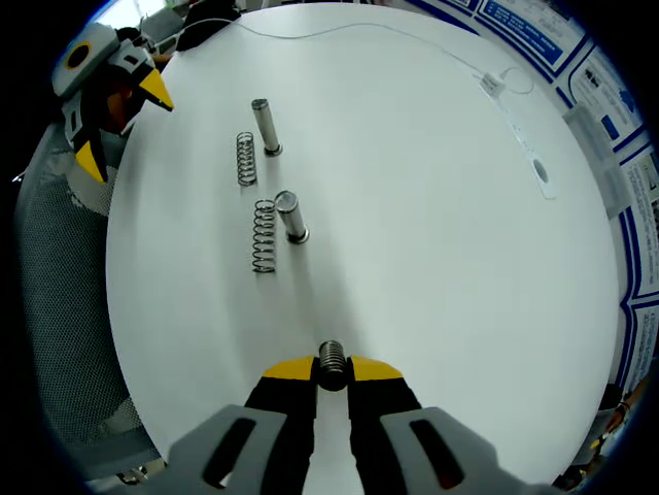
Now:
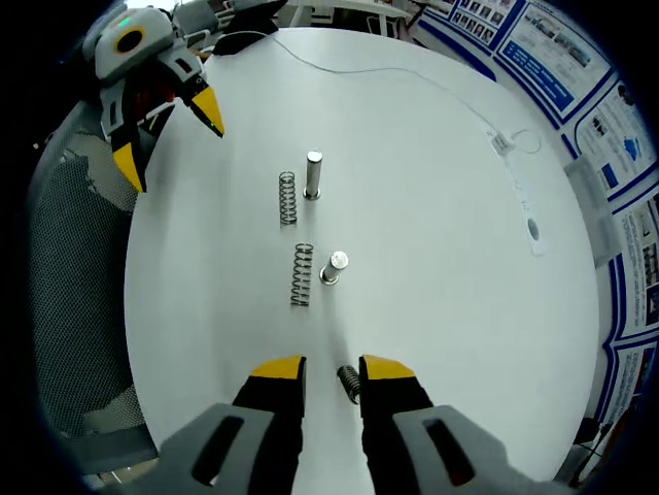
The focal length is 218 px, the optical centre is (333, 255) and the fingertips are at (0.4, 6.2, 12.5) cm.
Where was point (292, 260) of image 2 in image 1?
[252, 220]
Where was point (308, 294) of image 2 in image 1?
[273, 258]
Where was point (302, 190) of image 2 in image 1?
[260, 146]
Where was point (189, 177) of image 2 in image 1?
[157, 165]
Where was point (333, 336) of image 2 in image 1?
[309, 307]
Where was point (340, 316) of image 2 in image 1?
[316, 282]
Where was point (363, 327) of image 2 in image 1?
[349, 300]
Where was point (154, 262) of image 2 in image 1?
[129, 254]
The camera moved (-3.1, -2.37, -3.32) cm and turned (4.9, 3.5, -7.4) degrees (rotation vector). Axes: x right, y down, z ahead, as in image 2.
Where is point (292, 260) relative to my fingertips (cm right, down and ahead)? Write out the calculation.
Match in image 1: (252, 220)
Lens distortion: small
Without the rotation = (252, 220) rotated by (-4.9, -3.5, 7.4) degrees = (242, 227)
Parallax in x = 242 − 292 = -50 px
Pixels from centre = 242 − 333 = -91 px
Depth = (focal length × move right − pixels from centre × move ahead) / parallax = (218 × (-3.1) − (-91) × (-3.32)) / (-50) = (-675.8 − 302.12) / (-50) = -977.92 / (-50) = 19.6 cm
Right of the camera = (x − centre x) × depth / focal length = (292 − 333) × 19.6 / 218 = -3.7 cm
Down from the camera = (y − centre y) × depth / focal length = (260 − 255) × 19.6 / 218 = 0.4 cm
Offset = (right, down, depth) − fingertips = (-3.7, 0.4, 19.6) − (0.4, 6.2, 12.5) = (-4.1, -5.8, 7.1) cm
If I closed now, would that point be between the fingertips? no
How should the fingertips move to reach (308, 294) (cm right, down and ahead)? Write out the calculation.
Match in image 1: (273, 258)
Lens distortion: small
Without the rotation = (273, 258) rotated by (-4.9, -3.5, 7.4) degrees = (257, 268)
Parallax in x = 257 − 308 = -51 px
Pixels from centre = 257 − 333 = -76 px
Depth = (focal length × move right − pixels from centre × move ahead) / parallax = (218 × (-3.1) − (-76) × (-3.32)) / (-51) = (-675.8 − 252.32) / (-51) = -928.12 / (-51) = 18.2 cm
Right of the camera = (x − centre x) × depth / focal length = (308 − 333) × 18.2 / 218 = -2.1 cm
Down from the camera = (y − centre y) × depth / focal length = (294 − 255) × 18.2 / 218 = 3.3 cm
Offset = (right, down, depth) − fingertips = (-2.1, 3.3, 18.2) − (0.4, 6.2, 12.5) = (-2.5, -2.9, 5.7) cm
If I closed now, would that point be between the fingertips? no
